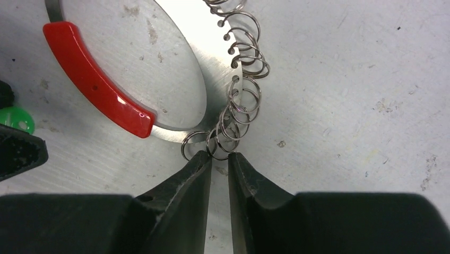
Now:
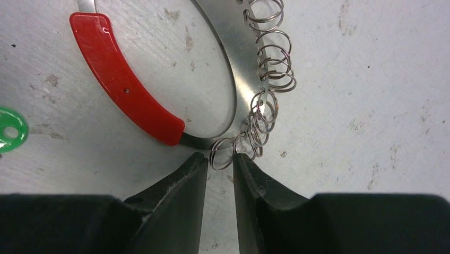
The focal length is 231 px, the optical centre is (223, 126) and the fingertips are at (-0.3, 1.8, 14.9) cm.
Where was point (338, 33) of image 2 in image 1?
out of view
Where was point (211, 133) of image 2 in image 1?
[190, 123]
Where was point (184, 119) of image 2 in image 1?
[160, 110]
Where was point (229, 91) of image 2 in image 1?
[201, 80]
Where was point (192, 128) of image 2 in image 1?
[169, 118]
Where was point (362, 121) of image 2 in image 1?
[398, 101]
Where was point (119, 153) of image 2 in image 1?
[106, 143]
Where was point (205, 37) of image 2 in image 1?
[168, 27]
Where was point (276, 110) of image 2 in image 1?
[258, 97]
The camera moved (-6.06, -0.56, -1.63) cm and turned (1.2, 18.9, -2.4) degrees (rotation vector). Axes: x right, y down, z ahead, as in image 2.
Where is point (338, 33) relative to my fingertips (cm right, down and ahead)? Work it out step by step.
Same point in image 1: out of view, so can't triangulate
Depth by eye ≈ 17.1 cm
Right of the camera = (x - centre x) × depth / focal length = (338 - 223) × 17.1 / 231 = 8.5 cm
Down from the camera = (y - centre y) × depth / focal length = (33 - 126) × 17.1 / 231 = -6.9 cm
Offset = (right, down, depth) - fingertips = (8.5, -6.9, 17.1) - (-0.3, 1.8, 14.9) = (8.8, -8.7, 2.2) cm
Between the fingers? no
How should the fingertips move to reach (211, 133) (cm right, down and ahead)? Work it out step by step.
Same point in image 1: (190, 123)
Lens distortion: small
With the camera's turn undone = (190, 123) rotated by (-1.2, -18.9, 2.4) degrees = (105, 125)
Disparity in x = 105 - 211 = -106 px
Pixels from centre = 105 - 223 = -118 px
Depth = (focal length × move right - pixels from centre × move ahead) / disparity = (231 × (-6.06) - (-118) × (-1.63)) / (-106) = (-1399.86 - 192.34) / (-106) = -1592.2 / (-106) = 15.0 cm
Right of the camera = (x - centre x) × depth / focal length = (211 - 223) × 15.0 / 231 = -0.8 cm
Down from the camera = (y - centre y) × depth / focal length = (133 - 126) × 15.0 / 231 = 0.5 cm
Offset = (right, down, depth) - fingertips = (-0.8, 0.5, 15.0) - (-0.3, 1.8, 14.9) = (-0.5, -1.3, 0.1) cm
Between the fingers? maybe
